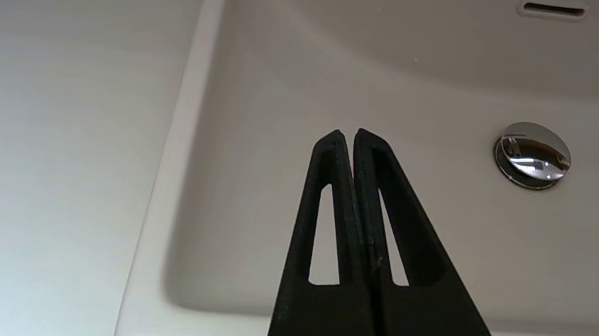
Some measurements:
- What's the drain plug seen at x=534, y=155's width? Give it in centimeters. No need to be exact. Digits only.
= 6
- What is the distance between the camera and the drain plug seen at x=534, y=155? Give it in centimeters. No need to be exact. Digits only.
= 40
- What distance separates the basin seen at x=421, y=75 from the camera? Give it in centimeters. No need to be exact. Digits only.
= 44
